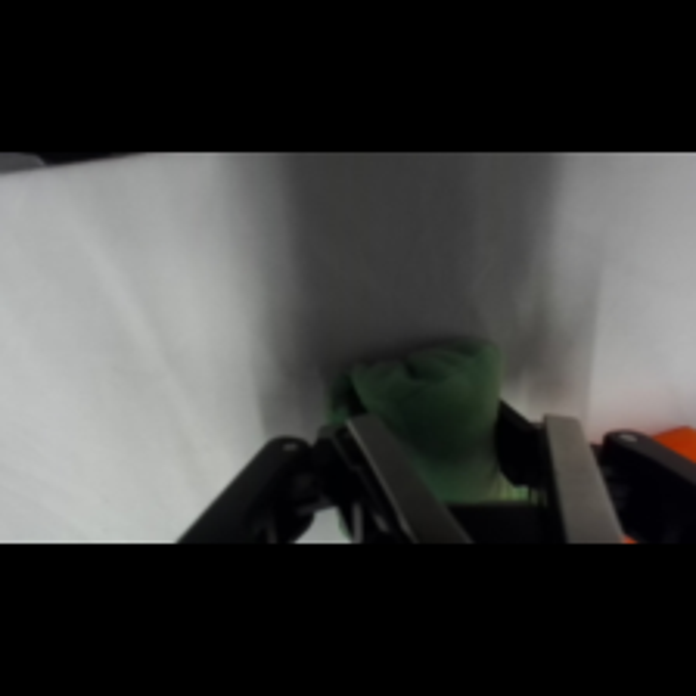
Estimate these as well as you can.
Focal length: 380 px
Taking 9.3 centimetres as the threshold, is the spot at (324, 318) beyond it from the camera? yes
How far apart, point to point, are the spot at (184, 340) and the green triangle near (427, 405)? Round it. 11 centimetres
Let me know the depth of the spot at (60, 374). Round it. 17 centimetres
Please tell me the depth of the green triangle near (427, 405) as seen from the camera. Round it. 13 centimetres
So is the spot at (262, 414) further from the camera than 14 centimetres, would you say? yes
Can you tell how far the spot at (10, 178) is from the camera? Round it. 14 centimetres
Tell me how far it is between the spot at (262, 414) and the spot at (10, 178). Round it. 13 centimetres
